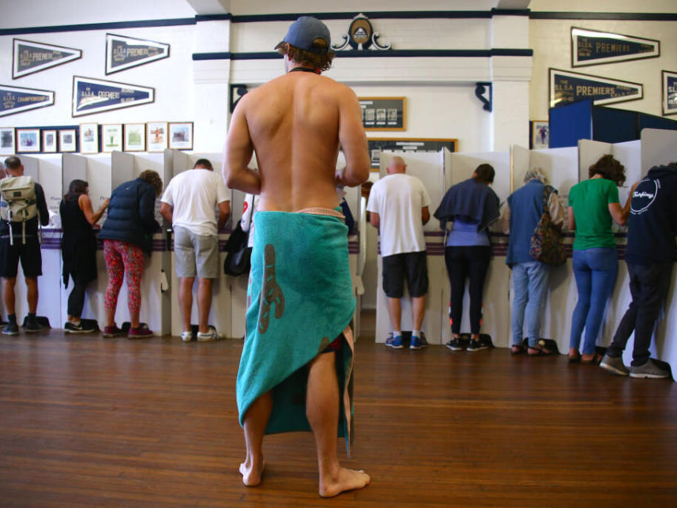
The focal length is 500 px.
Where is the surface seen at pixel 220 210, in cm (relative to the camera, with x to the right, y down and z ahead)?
(-111, -41, 468)

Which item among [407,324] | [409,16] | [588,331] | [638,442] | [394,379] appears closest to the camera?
[638,442]

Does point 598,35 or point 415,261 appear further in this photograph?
point 598,35

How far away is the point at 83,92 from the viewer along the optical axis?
8014 millimetres

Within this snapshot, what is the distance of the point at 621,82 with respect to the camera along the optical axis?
749cm

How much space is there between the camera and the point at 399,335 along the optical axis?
457 cm

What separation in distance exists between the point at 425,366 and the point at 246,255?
1827mm

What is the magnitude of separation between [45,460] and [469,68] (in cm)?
711

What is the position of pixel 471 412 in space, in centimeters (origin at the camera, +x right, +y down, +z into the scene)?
(72, 86, 270)

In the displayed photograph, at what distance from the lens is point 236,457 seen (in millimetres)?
2106

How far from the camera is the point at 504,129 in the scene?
7232 mm

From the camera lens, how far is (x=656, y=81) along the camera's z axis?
750 centimetres

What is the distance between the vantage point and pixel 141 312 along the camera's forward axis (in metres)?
4.93

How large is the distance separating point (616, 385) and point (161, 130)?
702 cm

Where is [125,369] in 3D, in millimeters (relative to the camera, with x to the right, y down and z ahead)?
(-1524, 824, 3553)

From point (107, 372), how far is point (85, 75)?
635cm

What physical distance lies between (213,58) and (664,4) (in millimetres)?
6872

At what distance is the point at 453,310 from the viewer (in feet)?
15.1

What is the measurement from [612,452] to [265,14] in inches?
294

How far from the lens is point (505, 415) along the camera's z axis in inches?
105

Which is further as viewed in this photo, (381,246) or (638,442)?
(381,246)

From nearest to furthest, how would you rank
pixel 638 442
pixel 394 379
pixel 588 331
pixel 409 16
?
pixel 638 442, pixel 394 379, pixel 588 331, pixel 409 16

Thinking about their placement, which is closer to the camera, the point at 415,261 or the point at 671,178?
the point at 671,178
